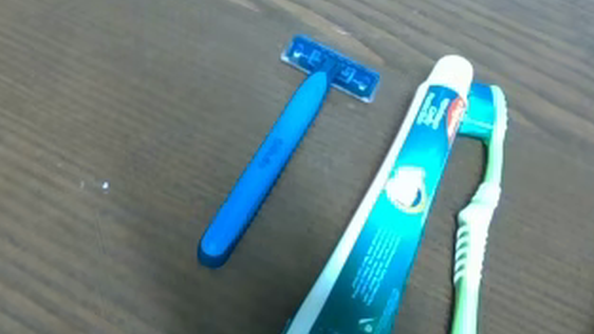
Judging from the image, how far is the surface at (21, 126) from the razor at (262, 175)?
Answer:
9.1 cm
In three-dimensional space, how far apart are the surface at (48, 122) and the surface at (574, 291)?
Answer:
20.7 cm
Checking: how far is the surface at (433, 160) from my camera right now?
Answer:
23.5 cm
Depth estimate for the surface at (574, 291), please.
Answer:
24.1 cm
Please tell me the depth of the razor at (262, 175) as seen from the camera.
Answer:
22.8 cm
